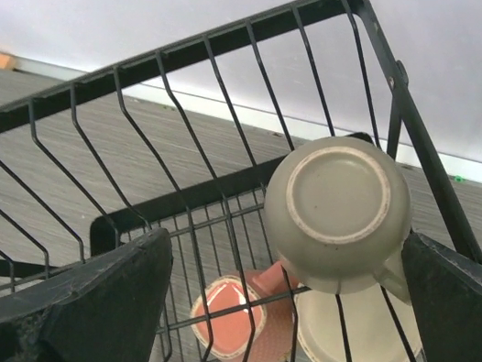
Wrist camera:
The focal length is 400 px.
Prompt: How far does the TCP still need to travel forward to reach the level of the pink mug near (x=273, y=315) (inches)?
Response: 1.1 inches

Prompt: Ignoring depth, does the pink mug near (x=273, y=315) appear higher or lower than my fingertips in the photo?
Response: Lower

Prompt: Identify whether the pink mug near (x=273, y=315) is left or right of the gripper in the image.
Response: Left

